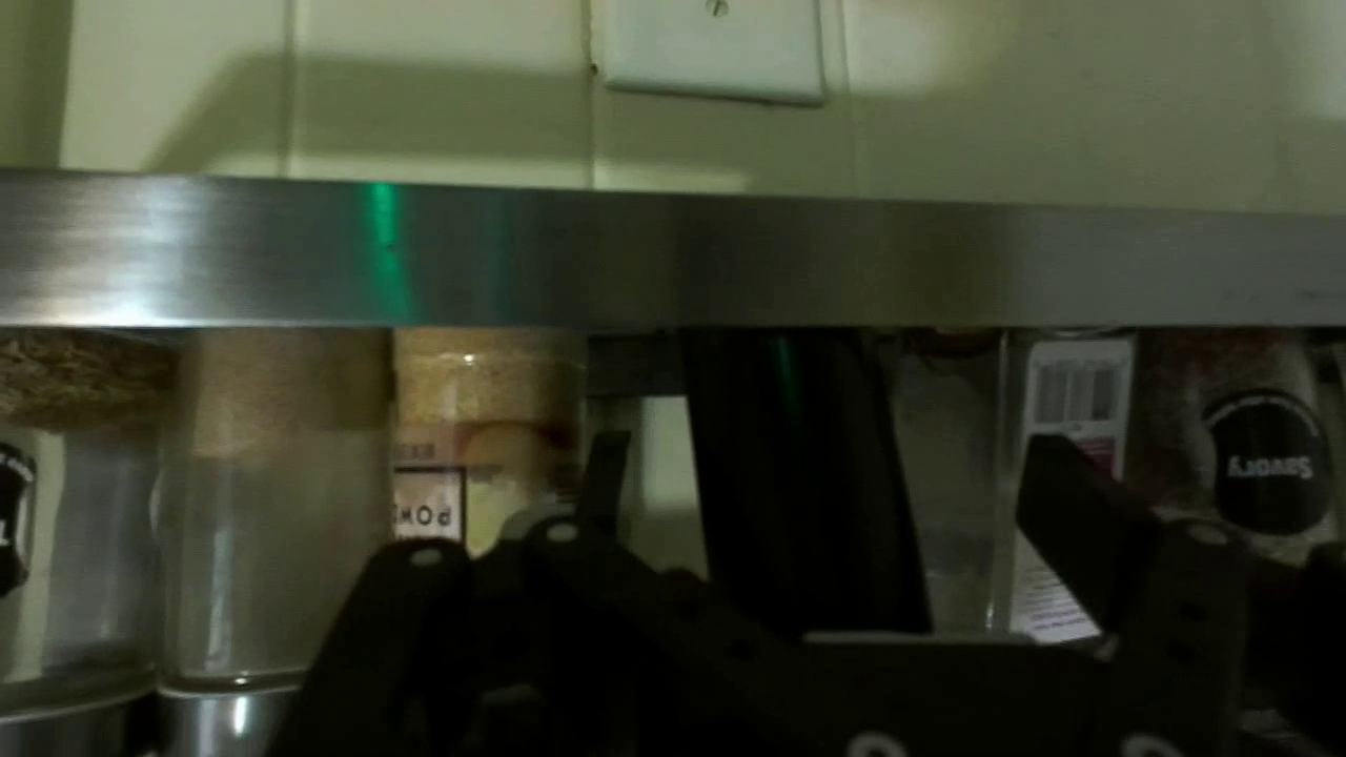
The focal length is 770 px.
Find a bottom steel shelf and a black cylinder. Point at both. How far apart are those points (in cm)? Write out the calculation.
Bottom steel shelf: pixel (674, 257), depth ≈ 13.4 cm
Black cylinder: pixel (803, 484), depth ≈ 13.6 cm
Offset across the image ≈ 4.6 cm
Depth offset = 13.6 - 13.4 = 0.2 cm
Straight-line distance = √(offset across the image² + depth offset²) = √(4.6² + 0.2²) = 4.6 cm
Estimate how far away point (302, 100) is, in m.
0.209
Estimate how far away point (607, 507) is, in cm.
12.8
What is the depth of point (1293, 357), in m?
0.172
